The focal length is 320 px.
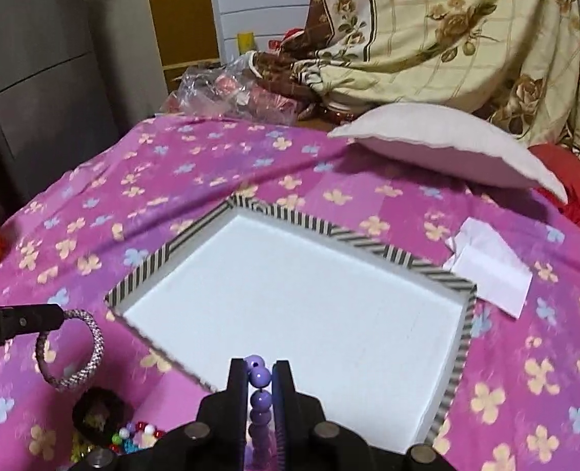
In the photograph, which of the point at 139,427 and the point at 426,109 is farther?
the point at 426,109

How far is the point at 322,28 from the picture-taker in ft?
2.768

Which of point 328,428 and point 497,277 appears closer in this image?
point 328,428

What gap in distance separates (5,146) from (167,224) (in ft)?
3.441

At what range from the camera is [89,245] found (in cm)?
40.9

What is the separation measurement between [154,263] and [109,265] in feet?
0.327

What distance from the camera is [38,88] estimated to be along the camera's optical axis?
860mm

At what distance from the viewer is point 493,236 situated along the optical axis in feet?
1.258

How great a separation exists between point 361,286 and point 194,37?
1329 millimetres

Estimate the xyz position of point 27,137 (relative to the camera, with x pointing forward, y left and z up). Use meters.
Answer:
(0.899, 1.023, 0.459)

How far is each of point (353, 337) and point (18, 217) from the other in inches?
29.19

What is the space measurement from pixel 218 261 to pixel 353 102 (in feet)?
2.158

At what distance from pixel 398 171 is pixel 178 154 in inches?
18.27

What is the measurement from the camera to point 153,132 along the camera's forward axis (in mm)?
745

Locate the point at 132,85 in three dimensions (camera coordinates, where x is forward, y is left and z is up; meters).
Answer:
(1.455, 0.829, 0.879)

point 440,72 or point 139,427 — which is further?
point 440,72

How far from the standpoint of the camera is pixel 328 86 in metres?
0.803

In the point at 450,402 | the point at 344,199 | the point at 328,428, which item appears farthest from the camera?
the point at 344,199

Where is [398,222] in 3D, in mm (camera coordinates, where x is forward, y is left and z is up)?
(439, -157, 23)

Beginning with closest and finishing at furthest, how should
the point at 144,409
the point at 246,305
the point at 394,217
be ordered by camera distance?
the point at 144,409
the point at 246,305
the point at 394,217

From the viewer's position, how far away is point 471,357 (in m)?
0.263

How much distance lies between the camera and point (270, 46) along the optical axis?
3.470 ft

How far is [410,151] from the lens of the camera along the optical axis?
0.483m
